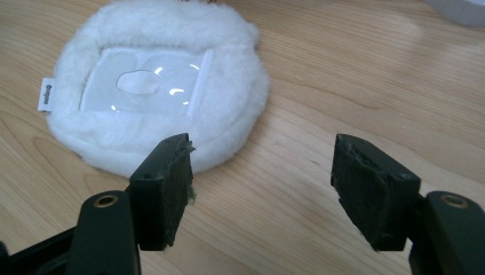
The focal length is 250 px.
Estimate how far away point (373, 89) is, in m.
0.155
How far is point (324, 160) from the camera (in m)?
0.145
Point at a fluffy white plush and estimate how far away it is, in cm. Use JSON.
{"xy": [113, 138], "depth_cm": 14.6}
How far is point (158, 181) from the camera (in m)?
0.066
